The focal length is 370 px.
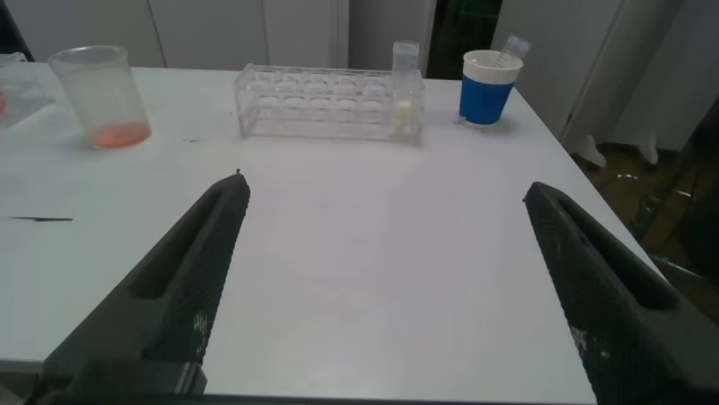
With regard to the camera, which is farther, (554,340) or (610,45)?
(610,45)

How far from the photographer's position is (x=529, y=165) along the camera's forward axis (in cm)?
45.4

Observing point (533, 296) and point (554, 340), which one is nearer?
point (554, 340)

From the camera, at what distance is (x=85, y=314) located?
0.277 m

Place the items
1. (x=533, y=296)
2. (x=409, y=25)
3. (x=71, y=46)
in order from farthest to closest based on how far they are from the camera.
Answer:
(x=71, y=46) → (x=409, y=25) → (x=533, y=296)

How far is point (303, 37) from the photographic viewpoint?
3.767 ft

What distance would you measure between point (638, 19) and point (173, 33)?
5.691ft

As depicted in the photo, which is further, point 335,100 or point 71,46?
point 71,46

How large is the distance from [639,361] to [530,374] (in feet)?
0.710

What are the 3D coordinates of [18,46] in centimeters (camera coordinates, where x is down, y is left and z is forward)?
(-53.6, 113.7, 121.4)

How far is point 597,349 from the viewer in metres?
0.082

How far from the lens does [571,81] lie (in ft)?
4.822

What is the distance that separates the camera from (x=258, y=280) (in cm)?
30.8

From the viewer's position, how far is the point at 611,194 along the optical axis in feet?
5.240

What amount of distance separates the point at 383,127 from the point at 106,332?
0.435 m

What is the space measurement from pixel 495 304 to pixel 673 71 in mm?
1952

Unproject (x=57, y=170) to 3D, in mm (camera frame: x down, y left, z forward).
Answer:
(-42, 347, 418)

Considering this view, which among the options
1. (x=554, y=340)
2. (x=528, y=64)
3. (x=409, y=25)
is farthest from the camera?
(x=528, y=64)

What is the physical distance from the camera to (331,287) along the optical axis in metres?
0.306

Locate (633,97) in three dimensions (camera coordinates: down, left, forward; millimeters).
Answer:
(-514, -1304, 1702)

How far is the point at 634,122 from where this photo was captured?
1.768 m

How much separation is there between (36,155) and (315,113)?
345mm

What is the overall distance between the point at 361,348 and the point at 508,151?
0.338 metres
